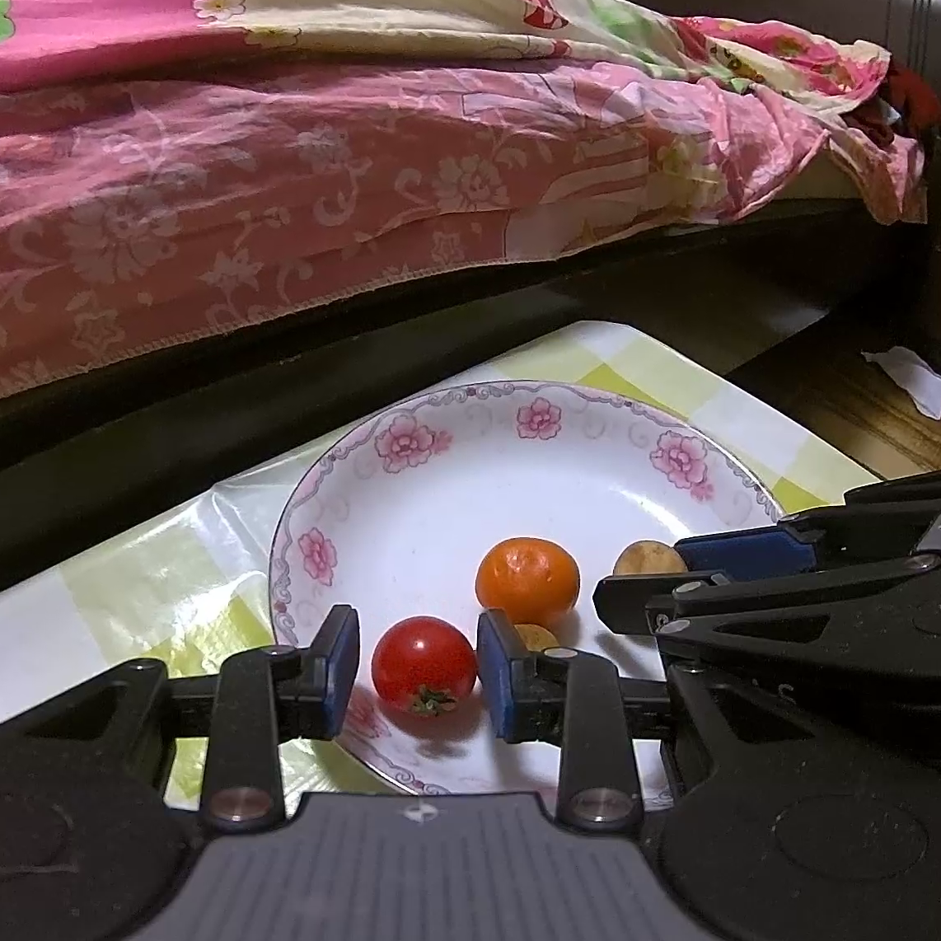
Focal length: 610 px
is the orange at column 526, row 578 less than 2 cm across
(1) Yes
(2) No
2
In camera-relative terms, what left/right, up/down and forward/back movement carries the white floral plate at column 389, row 526 to the position of the orange at column 526, row 578?
(1) 4.4 cm to the right, 1.3 cm down and 4.4 cm back
(2) 4.4 cm to the left, 1.3 cm down and 4.4 cm back
1
From the small red tomato at column 425, row 667 to the white floral plate at column 389, row 526: what is the 3D move in camera-relative left/right, up/down and forward/back?
(1) 1.3 cm to the left, 3.3 cm up and 6.9 cm forward
(2) 1.3 cm to the left, 3.3 cm down and 6.9 cm forward
1
